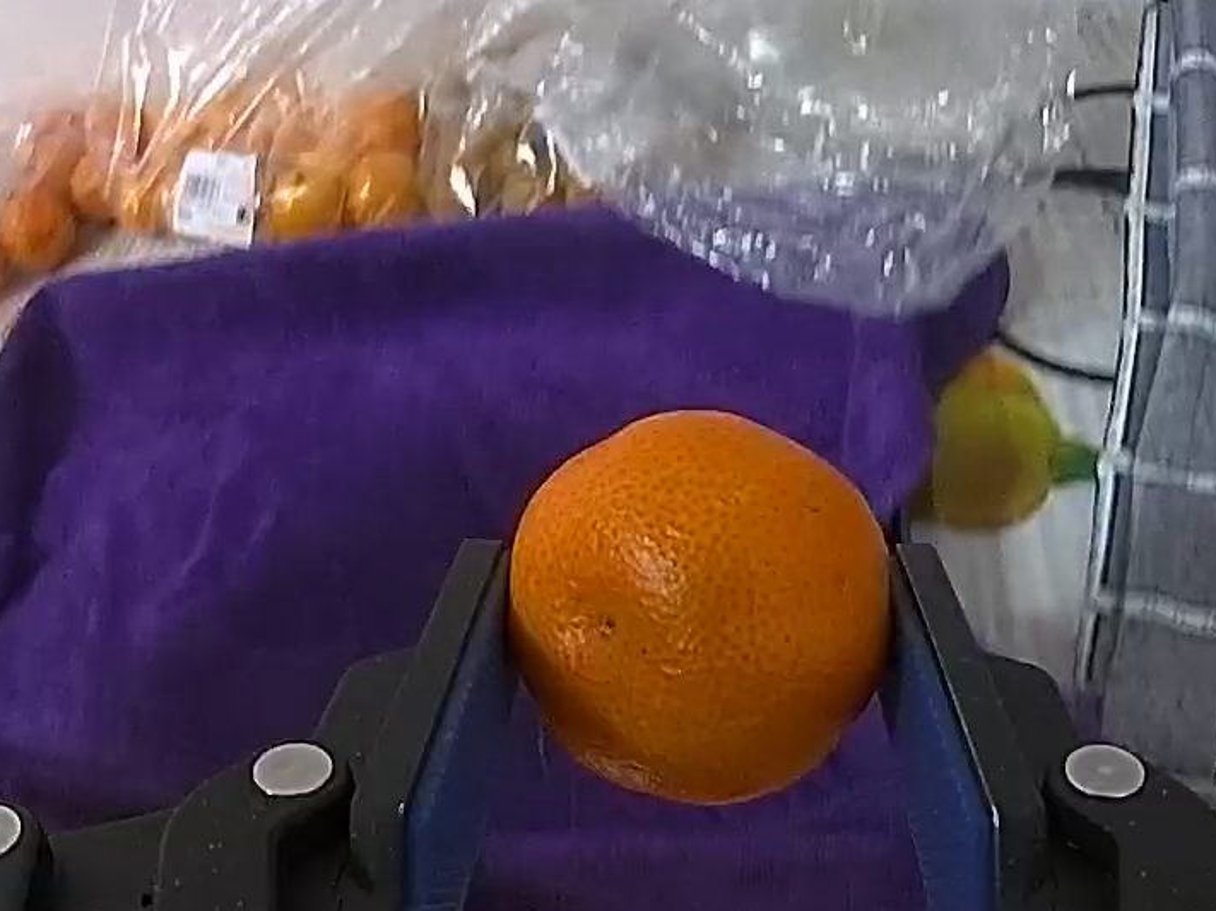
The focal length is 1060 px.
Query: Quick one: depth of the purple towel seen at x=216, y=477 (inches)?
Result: 12.8
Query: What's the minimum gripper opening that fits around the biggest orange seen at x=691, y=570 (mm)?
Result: 38
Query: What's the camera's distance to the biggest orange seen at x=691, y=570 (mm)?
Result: 97
